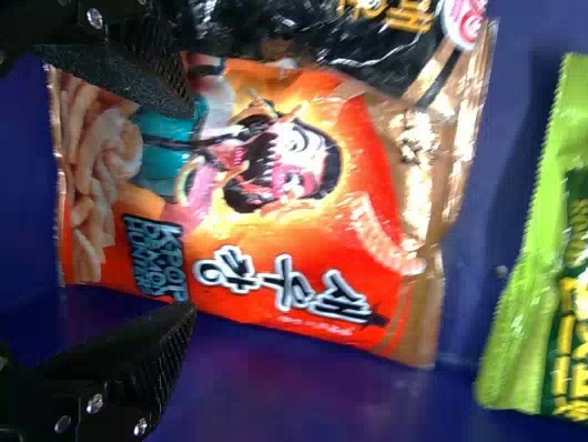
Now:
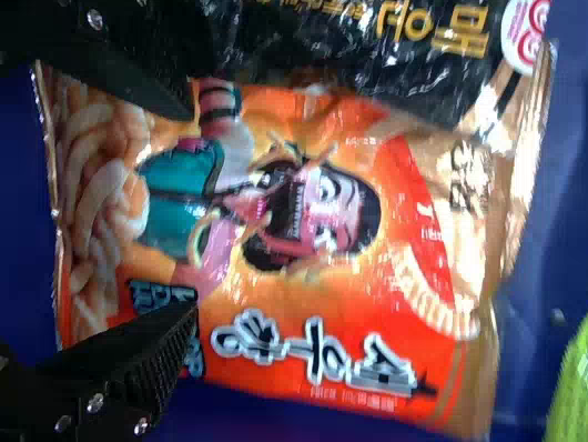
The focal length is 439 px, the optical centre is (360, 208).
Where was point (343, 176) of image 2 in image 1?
[311, 131]
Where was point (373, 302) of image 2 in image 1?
[334, 241]
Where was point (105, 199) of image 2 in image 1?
[104, 143]
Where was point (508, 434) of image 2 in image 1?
[450, 372]
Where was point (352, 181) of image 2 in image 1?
[318, 136]
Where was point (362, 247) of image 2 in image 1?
[325, 193]
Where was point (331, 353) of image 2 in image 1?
[297, 285]
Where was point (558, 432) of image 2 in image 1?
[489, 368]
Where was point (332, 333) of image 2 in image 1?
[298, 268]
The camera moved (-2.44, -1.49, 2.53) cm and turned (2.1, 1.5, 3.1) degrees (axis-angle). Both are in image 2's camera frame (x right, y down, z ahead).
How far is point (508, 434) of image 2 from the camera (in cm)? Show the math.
In image 1: (450, 372)
Lens distortion: small
Without the rotation = (450, 372) rotated by (-2.1, -1.5, -3.1) degrees = (449, 385)
Parallax in x = 449 - 508 = -59 px
Pixels from centre = 449 - 360 = 89 px
Depth = (focal length × move right - pixels from centre × move ahead) / parallax = (439 × (-2.44) - 89 × 2.53) / (-59) = (-1071.16 - 225.17) / (-59) = -1296.33 / (-59) = 22.0 cm
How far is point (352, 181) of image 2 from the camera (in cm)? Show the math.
In image 1: (318, 136)
Lens distortion: small
Without the rotation = (318, 136) rotated by (-2.1, -1.5, -3.1) degrees = (303, 155)
Parallax in x = 303 - 352 = -49 px
Pixels from centre = 303 - 360 = -57 px
Depth = (focal length × move right - pixels from centre × move ahead) / parallax = (439 × (-2.44) - (-57) × 2.53) / (-49) = (-1071.16 - (-144.21)) / (-49) = -926.95 / (-49) = 18.9 cm
